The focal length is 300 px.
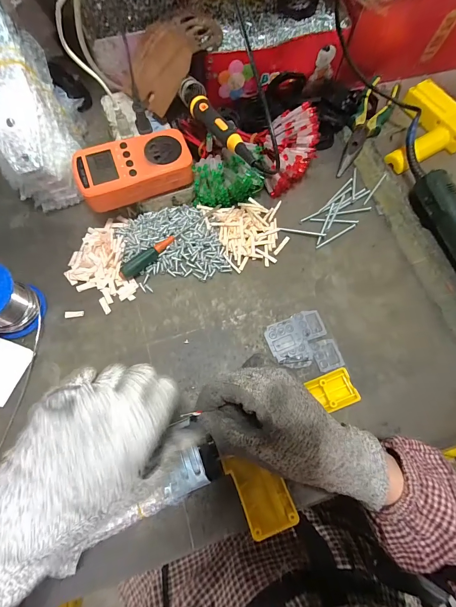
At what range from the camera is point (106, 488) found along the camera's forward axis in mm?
179

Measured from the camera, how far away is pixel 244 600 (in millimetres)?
333

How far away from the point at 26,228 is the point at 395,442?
0.47 metres

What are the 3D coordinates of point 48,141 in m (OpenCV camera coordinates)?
(-0.195, -0.175, 0.320)

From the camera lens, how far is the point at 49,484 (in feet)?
0.56

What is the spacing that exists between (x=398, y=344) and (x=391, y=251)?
12.1 cm

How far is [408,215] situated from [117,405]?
0.42 metres

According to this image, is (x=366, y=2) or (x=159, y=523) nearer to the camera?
(x=159, y=523)

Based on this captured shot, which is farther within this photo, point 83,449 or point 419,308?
point 419,308

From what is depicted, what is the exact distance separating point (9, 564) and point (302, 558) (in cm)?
33.6

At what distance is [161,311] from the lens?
343mm

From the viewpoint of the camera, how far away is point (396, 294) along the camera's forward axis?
35.3 centimetres

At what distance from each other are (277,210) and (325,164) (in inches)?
4.33

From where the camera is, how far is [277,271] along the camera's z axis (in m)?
0.36

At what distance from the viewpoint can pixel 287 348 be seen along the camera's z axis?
13.02 inches

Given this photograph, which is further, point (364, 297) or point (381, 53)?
point (381, 53)

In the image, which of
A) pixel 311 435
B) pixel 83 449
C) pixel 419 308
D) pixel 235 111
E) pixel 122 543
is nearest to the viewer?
pixel 83 449

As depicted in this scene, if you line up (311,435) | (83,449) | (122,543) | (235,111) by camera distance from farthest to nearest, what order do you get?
(235,111) → (122,543) → (311,435) → (83,449)

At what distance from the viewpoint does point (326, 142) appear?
425 millimetres

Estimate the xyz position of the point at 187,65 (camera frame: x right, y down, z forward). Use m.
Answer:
(-0.049, -0.288, 0.357)

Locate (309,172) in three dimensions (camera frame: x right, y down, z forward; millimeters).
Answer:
(115, -184, 415)

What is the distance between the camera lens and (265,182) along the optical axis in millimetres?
392

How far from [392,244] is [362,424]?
0.23 metres
